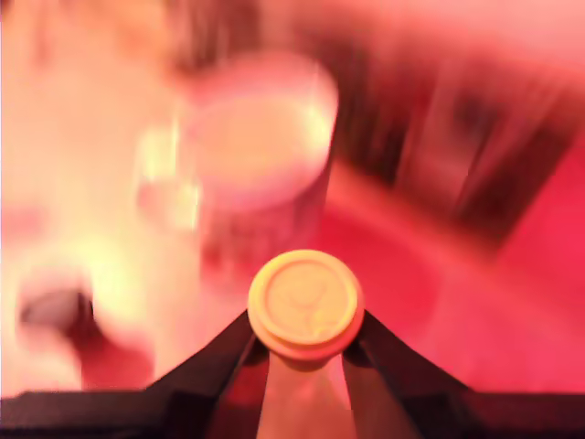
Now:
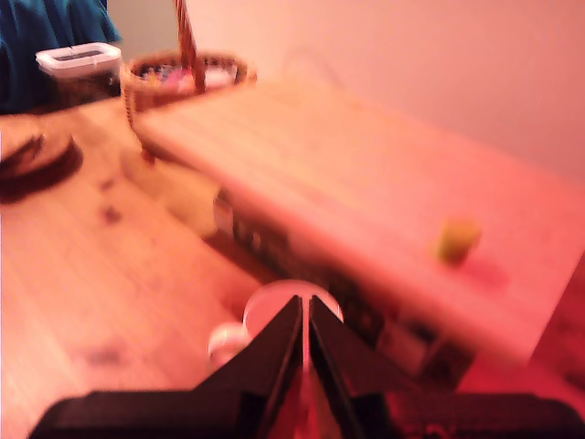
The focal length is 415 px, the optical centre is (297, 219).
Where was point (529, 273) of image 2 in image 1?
out of view
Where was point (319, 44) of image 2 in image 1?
out of view
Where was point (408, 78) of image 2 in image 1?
out of view
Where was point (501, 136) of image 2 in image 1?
out of view
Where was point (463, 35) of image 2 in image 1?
out of view
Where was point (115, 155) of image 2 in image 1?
out of view
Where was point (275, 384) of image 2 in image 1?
on the gripper
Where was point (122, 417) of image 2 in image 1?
on the gripper
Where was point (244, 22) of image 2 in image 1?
out of view
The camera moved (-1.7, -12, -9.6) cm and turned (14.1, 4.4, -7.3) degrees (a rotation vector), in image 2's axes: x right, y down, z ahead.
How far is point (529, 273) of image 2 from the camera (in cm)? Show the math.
In image 1: out of view, so can't triangulate
Depth ≈ 33.7 cm
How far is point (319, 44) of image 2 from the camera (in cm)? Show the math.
In image 1: out of view, so can't triangulate
Depth ≈ 69.0 cm
